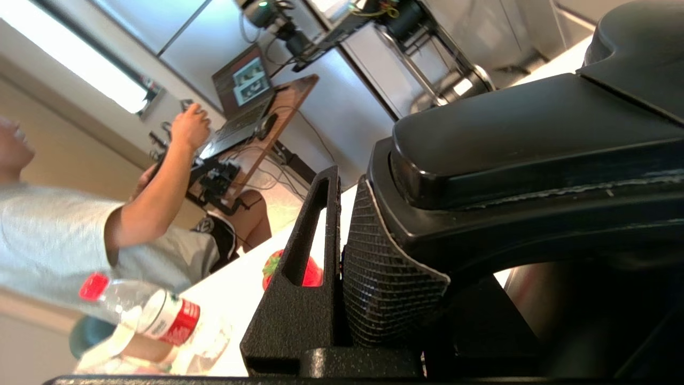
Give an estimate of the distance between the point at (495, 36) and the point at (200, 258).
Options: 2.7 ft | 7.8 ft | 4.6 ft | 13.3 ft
4.6 ft
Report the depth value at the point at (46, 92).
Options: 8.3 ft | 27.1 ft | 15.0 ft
8.3 ft
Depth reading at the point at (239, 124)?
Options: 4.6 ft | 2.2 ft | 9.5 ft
4.6 ft
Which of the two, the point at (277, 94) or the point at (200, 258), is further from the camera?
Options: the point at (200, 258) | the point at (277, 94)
the point at (277, 94)
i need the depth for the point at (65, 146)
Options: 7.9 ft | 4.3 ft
7.9 ft
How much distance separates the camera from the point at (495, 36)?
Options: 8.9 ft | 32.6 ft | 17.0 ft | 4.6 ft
4.6 ft
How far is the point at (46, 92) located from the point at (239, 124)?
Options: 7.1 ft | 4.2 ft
7.1 ft
